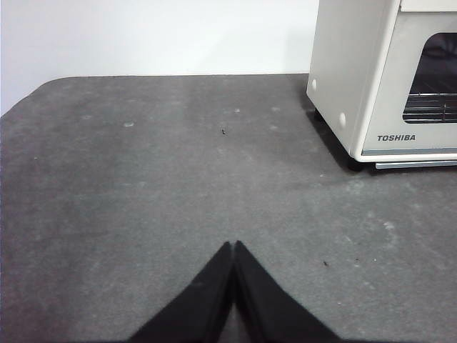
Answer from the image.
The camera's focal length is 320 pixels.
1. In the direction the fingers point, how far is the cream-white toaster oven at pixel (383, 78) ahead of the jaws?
0.217 m from the fingertips.
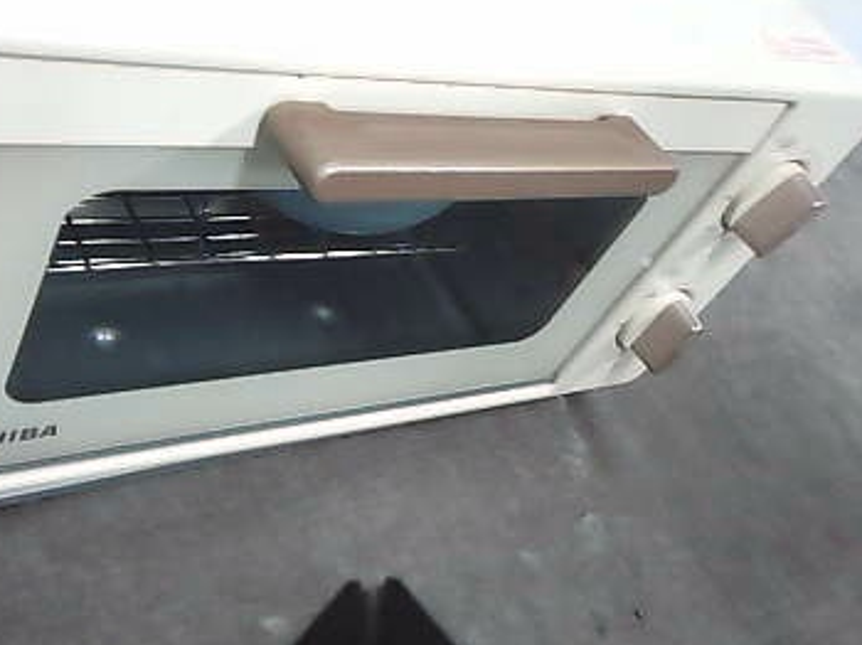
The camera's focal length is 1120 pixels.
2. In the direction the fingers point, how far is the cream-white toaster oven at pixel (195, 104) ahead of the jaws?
0.160 m from the fingertips.
